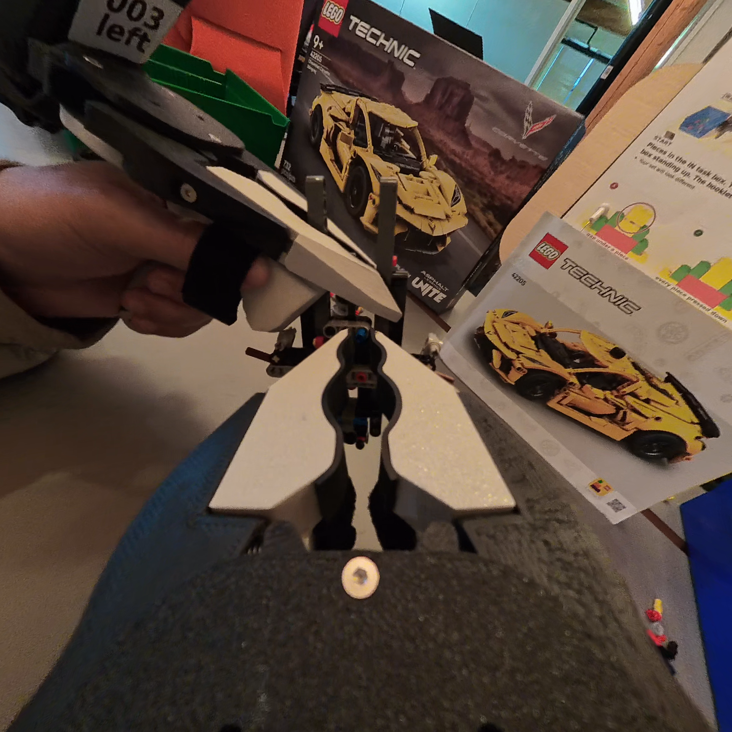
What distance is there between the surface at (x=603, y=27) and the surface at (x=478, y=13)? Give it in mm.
I'd say 1401 millimetres.

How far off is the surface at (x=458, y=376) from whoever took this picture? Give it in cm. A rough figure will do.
Roughly 39 centimetres from the viewpoint.

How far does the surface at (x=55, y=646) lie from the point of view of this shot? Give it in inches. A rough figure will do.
About 5 inches.

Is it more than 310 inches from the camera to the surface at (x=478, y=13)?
Nope

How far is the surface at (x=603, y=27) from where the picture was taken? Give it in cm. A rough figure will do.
Around 329 centimetres.

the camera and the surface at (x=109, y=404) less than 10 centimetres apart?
Nope

